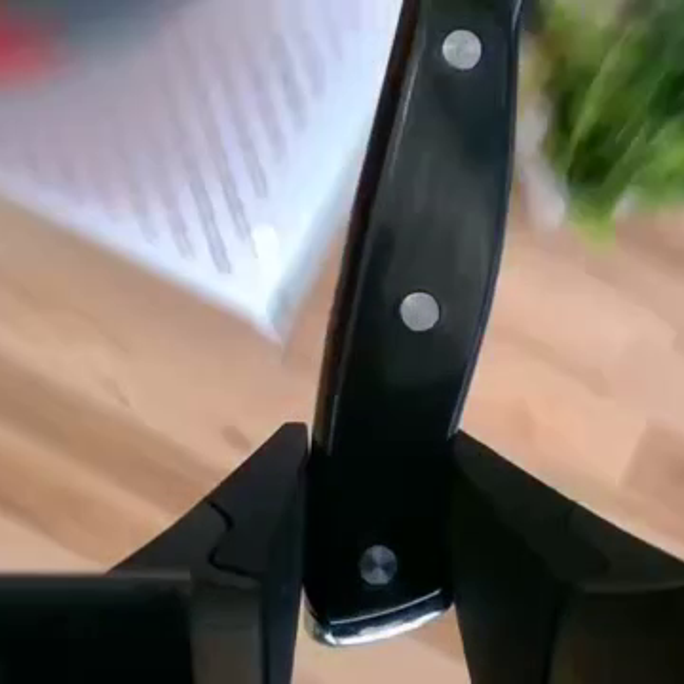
From the tips of the fingers, how far is it to the potted plant at (673, 86), in cm? Answer in a sentence. Answer: The straight-line distance between the gripper tips and the potted plant at (673, 86) is 21.9 cm.
Distance of the white perforated stand at (246, 181) from the lens, in cm? Answer in a sentence. Answer: The estimated depth of the white perforated stand at (246, 181) from the camera is 24.0 cm.
distance left right from fingers to the white perforated stand at (246, 181), in cm? Answer in a sentence. Answer: The arm's lateral step to align the jaws with the white perforated stand at (246, 181) is 3.7 cm to the left.
In the camera's picture, would you move the gripper up or down to point at the white perforated stand at (246, 181)? Answer in a sentence. Answer: To point straight at the white perforated stand at (246, 181), the robot's hand shifts in its camera picture up.
